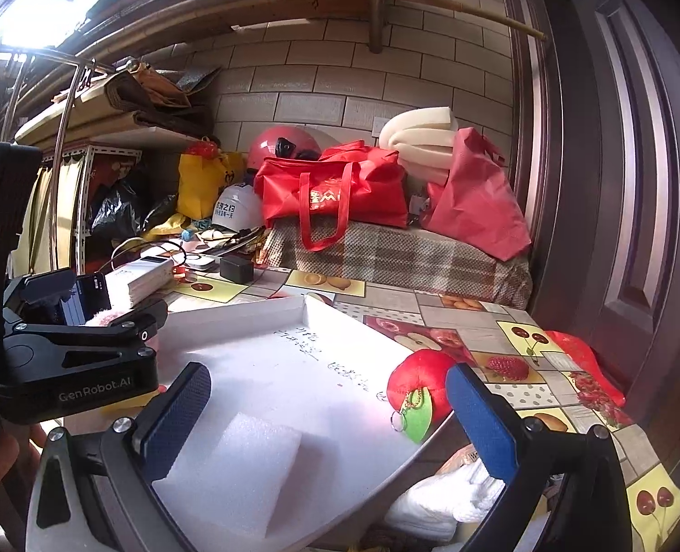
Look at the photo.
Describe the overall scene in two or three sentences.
A gripper with blue pads reaches over a shallow white tray holding a white foam block and a red object with a green tag. The tray sits on a table covered with a fruit-patterned cloth. Behind it are red bags, helmets and other household items against a tiled wall, with a dark door on the right.
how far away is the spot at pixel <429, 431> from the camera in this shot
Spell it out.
eight inches
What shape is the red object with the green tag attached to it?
It is round, roughly like a ball.
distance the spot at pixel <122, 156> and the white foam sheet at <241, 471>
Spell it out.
forty-eight inches
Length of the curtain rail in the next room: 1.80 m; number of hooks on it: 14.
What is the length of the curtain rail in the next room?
1.80 m
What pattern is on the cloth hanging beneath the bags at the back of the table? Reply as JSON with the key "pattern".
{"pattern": "plaid"}
